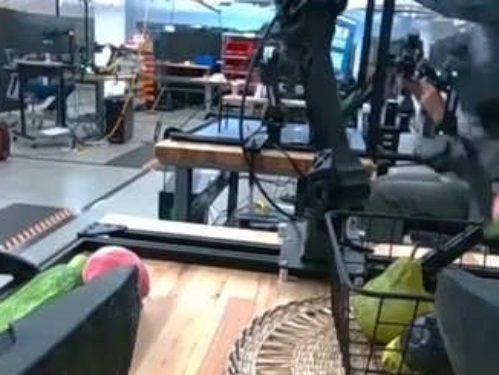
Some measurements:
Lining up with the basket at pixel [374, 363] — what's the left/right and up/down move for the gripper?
Right 110 millimeters / down 265 millimeters.
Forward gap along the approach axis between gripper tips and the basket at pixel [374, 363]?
320 millimeters.
